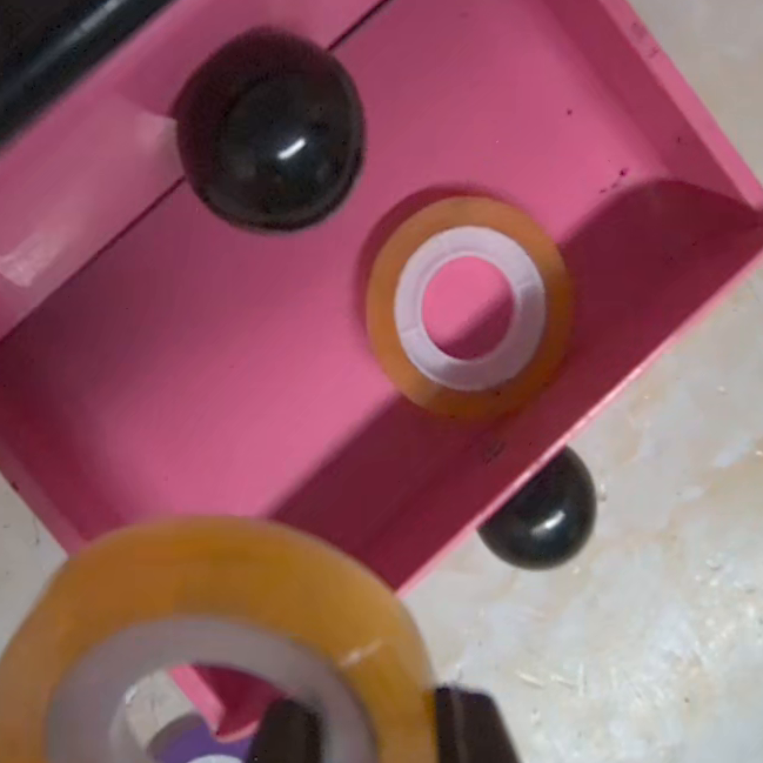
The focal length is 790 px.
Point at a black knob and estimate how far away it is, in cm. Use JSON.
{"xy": [270, 104], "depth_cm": 11.4}
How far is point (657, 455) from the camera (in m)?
0.274
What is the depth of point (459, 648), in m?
0.268
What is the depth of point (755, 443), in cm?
27.4
